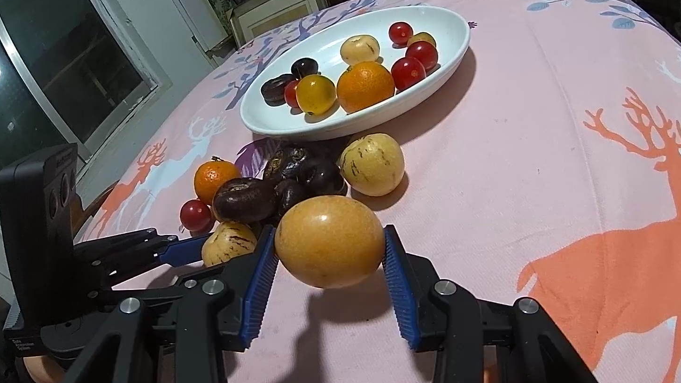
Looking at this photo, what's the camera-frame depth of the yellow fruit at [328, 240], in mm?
Roughly 102mm from the viewpoint.

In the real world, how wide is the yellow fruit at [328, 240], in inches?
I'd estimate 1.7in.

